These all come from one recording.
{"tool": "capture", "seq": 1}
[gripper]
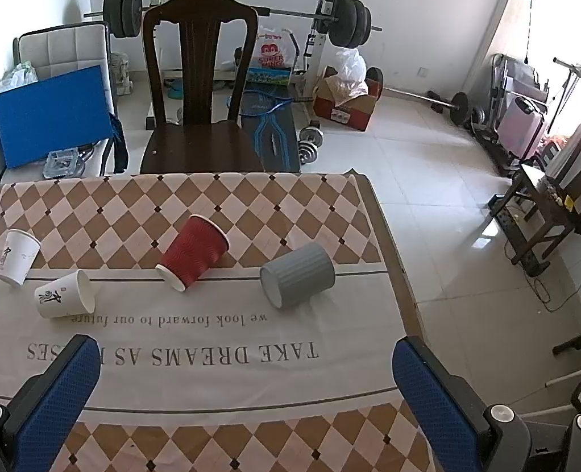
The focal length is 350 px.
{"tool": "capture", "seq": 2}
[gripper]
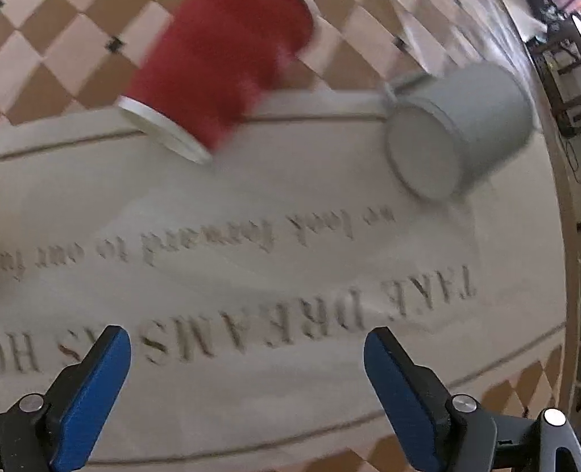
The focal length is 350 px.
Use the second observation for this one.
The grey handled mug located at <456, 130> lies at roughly 183 millimetres from the camera.
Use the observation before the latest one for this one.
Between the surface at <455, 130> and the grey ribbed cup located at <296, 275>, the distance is 2630 millimetres.
